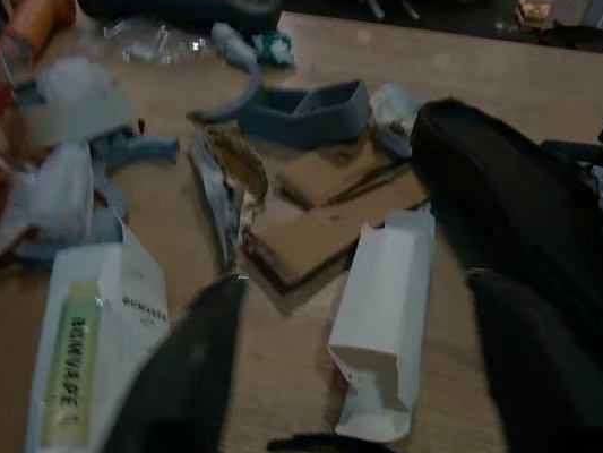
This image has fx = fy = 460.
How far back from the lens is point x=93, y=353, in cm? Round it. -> About 18 cm
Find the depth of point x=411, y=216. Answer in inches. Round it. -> About 10 in
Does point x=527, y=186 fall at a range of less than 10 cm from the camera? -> No
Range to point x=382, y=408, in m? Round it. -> About 0.19 m
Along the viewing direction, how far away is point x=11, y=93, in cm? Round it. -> About 23 cm
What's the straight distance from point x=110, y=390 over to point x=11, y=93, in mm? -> About 154 mm
